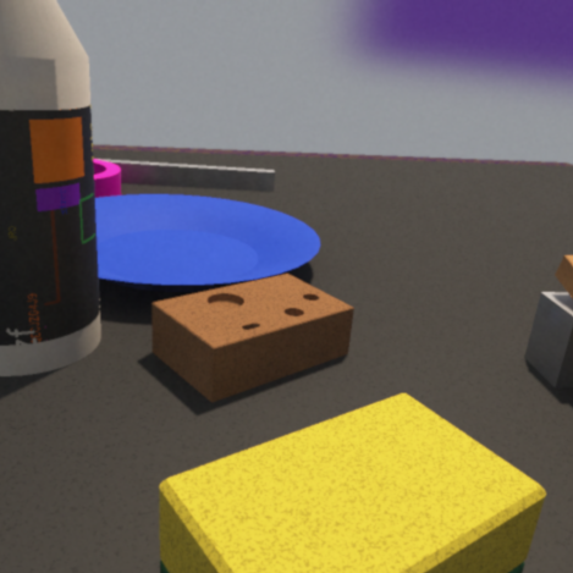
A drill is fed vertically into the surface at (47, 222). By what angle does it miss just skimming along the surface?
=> 0°.
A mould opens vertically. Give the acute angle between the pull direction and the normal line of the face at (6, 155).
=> 90°.
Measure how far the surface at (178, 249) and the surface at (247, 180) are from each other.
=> 21 centimeters.
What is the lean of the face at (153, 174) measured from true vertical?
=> 0°.
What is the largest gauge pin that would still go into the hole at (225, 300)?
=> 2 centimeters.
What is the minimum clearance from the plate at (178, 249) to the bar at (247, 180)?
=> 12 centimeters.
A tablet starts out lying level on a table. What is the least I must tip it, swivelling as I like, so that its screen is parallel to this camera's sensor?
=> 68°.
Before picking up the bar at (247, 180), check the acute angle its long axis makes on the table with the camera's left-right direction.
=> 8°.
